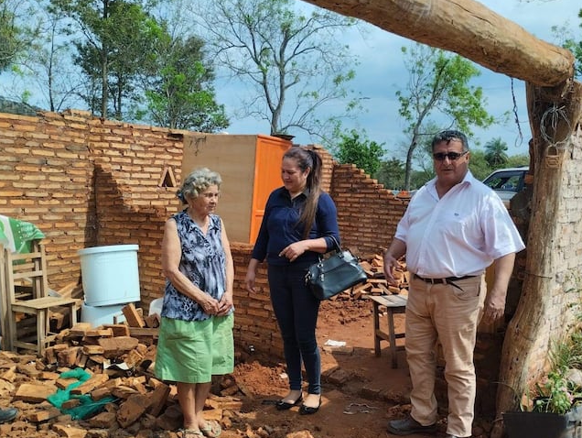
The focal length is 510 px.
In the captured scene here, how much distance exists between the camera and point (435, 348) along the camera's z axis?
350 centimetres

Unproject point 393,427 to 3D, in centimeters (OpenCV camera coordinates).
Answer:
(73, 148, 359)

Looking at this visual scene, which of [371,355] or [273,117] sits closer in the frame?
[371,355]

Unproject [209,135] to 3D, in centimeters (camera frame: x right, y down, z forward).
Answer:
(-137, -141, 859)

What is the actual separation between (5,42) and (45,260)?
17.1 metres

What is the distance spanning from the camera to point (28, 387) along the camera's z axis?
4308 mm

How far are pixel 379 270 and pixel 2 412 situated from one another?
21.2 feet

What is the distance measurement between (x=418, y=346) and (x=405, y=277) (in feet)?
17.2

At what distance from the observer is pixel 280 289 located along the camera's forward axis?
3.69 m

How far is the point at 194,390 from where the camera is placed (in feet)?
11.5

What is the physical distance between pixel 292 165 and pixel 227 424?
6.25 feet

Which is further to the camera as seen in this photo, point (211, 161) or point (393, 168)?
point (393, 168)

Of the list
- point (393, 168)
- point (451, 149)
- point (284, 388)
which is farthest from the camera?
point (393, 168)

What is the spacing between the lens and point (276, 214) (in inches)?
146

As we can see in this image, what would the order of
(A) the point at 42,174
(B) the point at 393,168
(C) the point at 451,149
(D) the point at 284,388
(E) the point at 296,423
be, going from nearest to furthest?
(C) the point at 451,149 → (E) the point at 296,423 → (D) the point at 284,388 → (A) the point at 42,174 → (B) the point at 393,168

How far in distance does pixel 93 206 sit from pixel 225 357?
16.0 ft

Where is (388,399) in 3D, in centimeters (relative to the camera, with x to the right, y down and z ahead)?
(82, 152, 424)

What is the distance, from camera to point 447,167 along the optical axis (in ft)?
10.3

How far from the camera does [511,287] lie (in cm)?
384

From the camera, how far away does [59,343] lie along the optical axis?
5.48 metres

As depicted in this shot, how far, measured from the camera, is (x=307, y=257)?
3.59 m

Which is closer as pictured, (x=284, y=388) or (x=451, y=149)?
(x=451, y=149)

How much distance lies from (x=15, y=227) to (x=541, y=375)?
5822 mm
